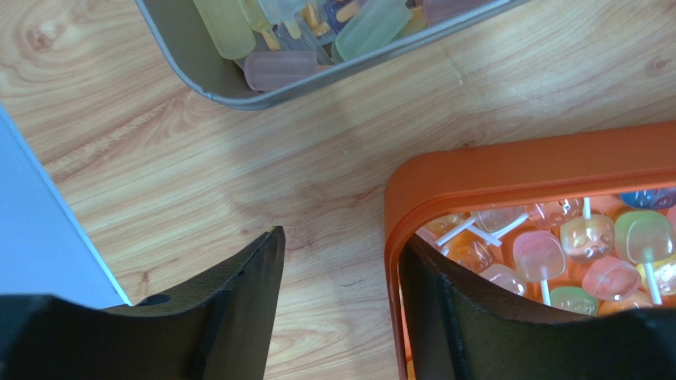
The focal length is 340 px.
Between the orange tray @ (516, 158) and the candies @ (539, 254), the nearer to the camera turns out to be the orange tray.
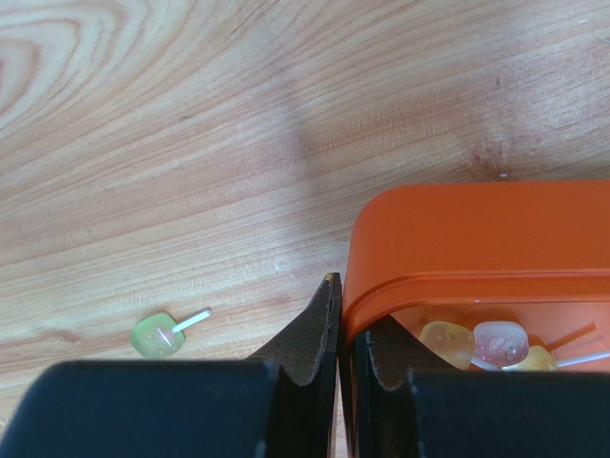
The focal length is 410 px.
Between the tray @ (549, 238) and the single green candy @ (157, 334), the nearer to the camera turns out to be the tray.
